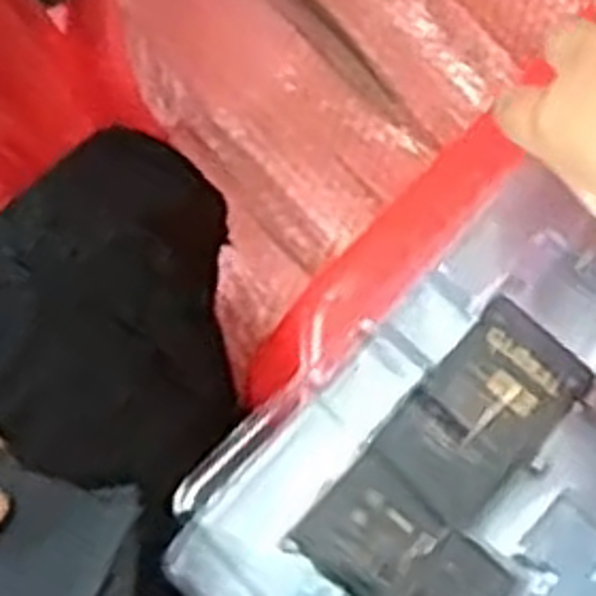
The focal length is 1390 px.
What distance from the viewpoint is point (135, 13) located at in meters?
1.103

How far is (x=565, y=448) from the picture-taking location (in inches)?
17.43

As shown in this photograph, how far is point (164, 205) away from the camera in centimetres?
63.1

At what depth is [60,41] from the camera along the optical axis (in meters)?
0.854

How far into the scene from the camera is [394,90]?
1073 millimetres

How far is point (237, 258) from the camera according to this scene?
3.484 feet

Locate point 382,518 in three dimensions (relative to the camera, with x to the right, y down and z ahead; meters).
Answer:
(0.026, 0.069, 0.439)

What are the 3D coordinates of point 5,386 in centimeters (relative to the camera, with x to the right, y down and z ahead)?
(-10.8, 3.2, 51.8)

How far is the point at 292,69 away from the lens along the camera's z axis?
1.089 metres

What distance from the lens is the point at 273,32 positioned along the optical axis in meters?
1.104

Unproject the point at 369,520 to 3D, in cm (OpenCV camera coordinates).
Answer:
(2.2, 6.9, 43.8)

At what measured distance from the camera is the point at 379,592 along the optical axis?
0.436 metres
